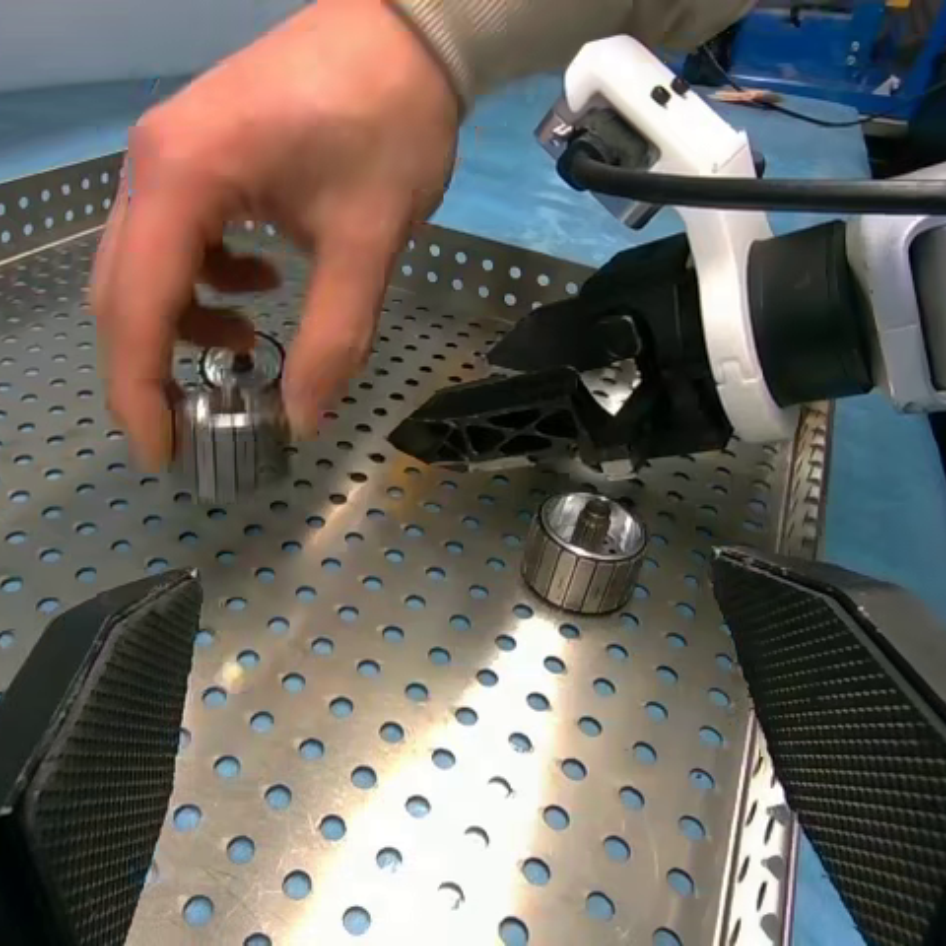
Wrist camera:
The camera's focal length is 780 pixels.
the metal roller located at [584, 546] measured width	3.3 cm
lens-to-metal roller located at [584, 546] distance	22.6 cm
